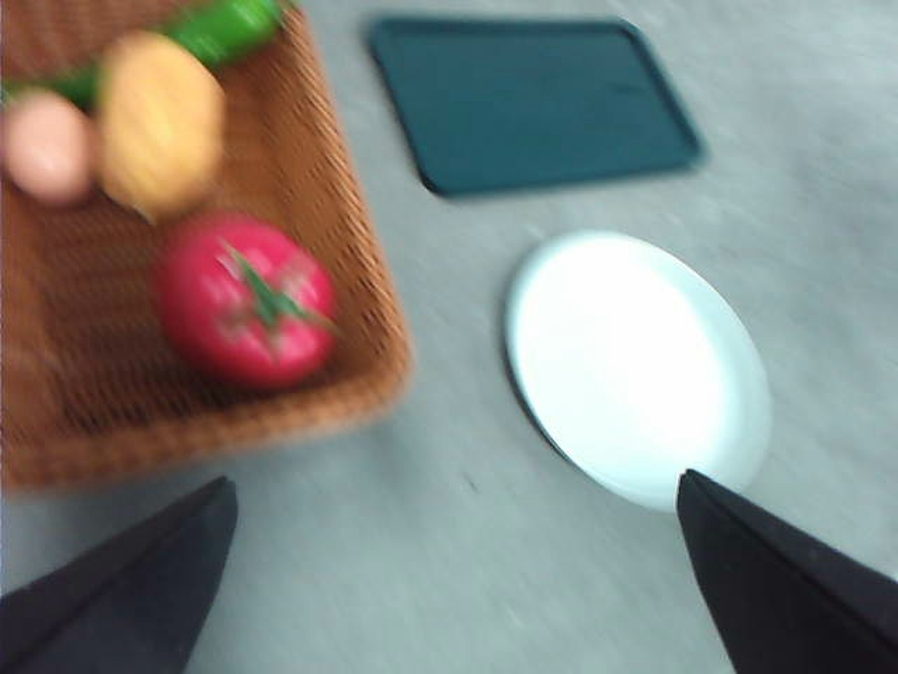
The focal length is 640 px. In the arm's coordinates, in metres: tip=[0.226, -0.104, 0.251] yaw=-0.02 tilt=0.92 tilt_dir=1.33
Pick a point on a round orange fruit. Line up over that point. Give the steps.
Round orange fruit: pixel (160, 124)
Going straight down, the gripper lands at: (336, 631)
Offset right in the image ≈ -0.116 m
Offset up in the image ≈ 0.219 m
Image right, in the arm's axes = (cos(yaw), sin(yaw)) = (cos(-0.02), sin(-0.02)) = (1.000, -0.020)
Image up, in the arm's axes = (-sin(yaw), cos(yaw)) = (0.020, 1.000)
Move = offset right * image right + offset up * image up = -0.116 * (1.000, -0.020) + 0.219 * (0.020, 1.000) = (-0.112, 0.221) m
Target = tip + move = (0.226, -0.104) + (-0.112, 0.221) = (0.114, 0.117) m
Distance to move = sqrt((-0.112)^2 + 0.221^2) = 0.248 m
Lined up already (within 0.02 m)? 0.248 >= 0.02, so no
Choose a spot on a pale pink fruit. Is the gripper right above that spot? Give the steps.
Pale pink fruit: pixel (47, 146)
Going straight down, the gripper lands at: (336, 631)
Offset right in the image ≈ -0.171 m
Offset up in the image ≈ 0.212 m
Image right, in the arm's axes = (cos(yaw), sin(yaw)) = (cos(-0.02), sin(-0.02)) = (1.000, -0.020)
Image up, in the arm's axes = (-sin(yaw), cos(yaw)) = (0.020, 1.000)
Move = offset right * image right + offset up * image up = -0.171 * (1.000, -0.020) + 0.212 * (0.020, 1.000) = (-0.167, 0.215) m
Target = tip + move = (0.226, -0.104) + (-0.167, 0.215) = (0.059, 0.111) m
Distance to move = sqrt((-0.167)^2 + 0.215^2) = 0.272 m
Lined up (within 0.02 m)? 0.272 >= 0.02, so no
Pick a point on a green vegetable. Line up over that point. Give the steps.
Green vegetable: pixel (223, 30)
Going straight down, the gripper lands at: (336, 631)
Offset right in the image ≈ -0.102 m
Offset up in the image ≈ 0.308 m
Image right, in the arm's axes = (cos(yaw), sin(yaw)) = (cos(-0.02), sin(-0.02)) = (1.000, -0.020)
Image up, in the arm's axes = (-sin(yaw), cos(yaw)) = (0.020, 1.000)
Move = offset right * image right + offset up * image up = -0.102 * (1.000, -0.020) + 0.308 * (0.020, 1.000) = (-0.096, 0.310) m
Target = tip + move = (0.226, -0.104) + (-0.096, 0.310) = (0.130, 0.206) m
Distance to move = sqrt((-0.096)^2 + 0.310^2) = 0.325 m
Lined up already (within 0.02 m)? 0.325 >= 0.02, so no
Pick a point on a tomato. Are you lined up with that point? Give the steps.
Tomato: pixel (246, 301)
Going straight down, the gripper lands at: (336, 631)
Offset right in the image ≈ -0.062 m
Offset up in the image ≈ 0.126 m
Image right, in the arm's axes = (cos(yaw), sin(yaw)) = (cos(-0.02), sin(-0.02)) = (1.000, -0.020)
Image up, in the arm's axes = (-sin(yaw), cos(yaw)) = (0.020, 1.000)
Move = offset right * image right + offset up * image up = -0.062 * (1.000, -0.020) + 0.126 * (0.020, 1.000) = (-0.059, 0.127) m
Target = tip + move = (0.226, -0.104) + (-0.059, 0.127) = (0.167, 0.023) m
Distance to move = sqrt((-0.059)^2 + 0.127^2) = 0.140 m
Lined up (within 0.02 m)? 0.140 >= 0.02, so no
